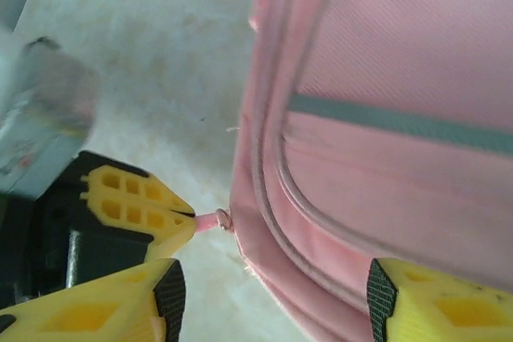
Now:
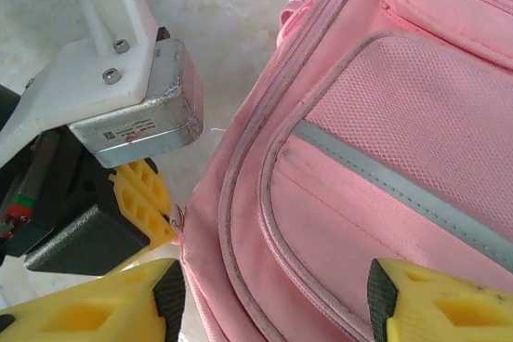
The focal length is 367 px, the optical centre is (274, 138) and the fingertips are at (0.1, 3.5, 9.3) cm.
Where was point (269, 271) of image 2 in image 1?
[318, 238]
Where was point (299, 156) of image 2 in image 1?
[302, 129]
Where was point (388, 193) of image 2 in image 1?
[390, 133]
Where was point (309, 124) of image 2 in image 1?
[302, 95]
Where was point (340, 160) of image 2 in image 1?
[338, 119]
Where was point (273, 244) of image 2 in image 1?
[307, 215]
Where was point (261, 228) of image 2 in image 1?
[293, 204]
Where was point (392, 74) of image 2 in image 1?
[364, 12]
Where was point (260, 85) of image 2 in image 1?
[253, 75]
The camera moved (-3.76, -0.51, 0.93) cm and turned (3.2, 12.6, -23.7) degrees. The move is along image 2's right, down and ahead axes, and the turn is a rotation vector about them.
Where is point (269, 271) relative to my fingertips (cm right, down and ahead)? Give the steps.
Same point in image 1: (318, 238)
Lens distortion: small
With the camera's turn undone = (318, 238) rotated by (-3.2, -12.6, 23.7) degrees = (190, 254)
Parallax in x = 190 - 269 = -79 px
Pixels from centre = 190 - 274 = -84 px
Depth = (focal length * move right - pixels from centre * move ahead) / parallax = (367 * (-3.76) - (-84) * 0.93) / (-79) = (-1379.92 - (-78.12)) / (-79) = -1301.8 / (-79) = 16.5 cm
Right of the camera = (x - centre x) * depth / focal length = (269 - 274) * 16.5 / 367 = -0.2 cm
Down from the camera = (y - centre y) * depth / focal length = (271 - 138) * 16.5 / 367 = 6.0 cm
Offset = (right, down, depth) - fingertips = (-0.2, 6.0, 16.5) - (0.1, 3.5, 9.3) = (-0.3, 2.5, 7.2) cm
Between the fingers? no
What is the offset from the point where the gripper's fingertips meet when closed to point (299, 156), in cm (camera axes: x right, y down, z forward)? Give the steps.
Same point in image 1: (302, 129)
Lens distortion: small
With the camera's turn undone = (302, 129) rotated by (-3.2, -12.6, 23.7) degrees = (220, 145)
Parallax in x = 220 - 299 = -79 px
Pixels from centre = 220 - 274 = -54 px
Depth = (focal length * move right - pixels from centre * move ahead) / parallax = (367 * (-3.76) - (-54) * 0.93) / (-79) = (-1379.92 - (-50.22)) / (-79) = -1329.7 / (-79) = 16.8 cm
Right of the camera = (x - centre x) * depth / focal length = (299 - 274) * 16.8 / 367 = 1.1 cm
Down from the camera = (y - centre y) * depth / focal length = (156 - 138) * 16.8 / 367 = 0.8 cm
Offset = (right, down, depth) - fingertips = (1.1, 0.8, 16.8) - (0.1, 3.5, 9.3) = (1.0, -2.7, 7.5) cm
Between the fingers? no
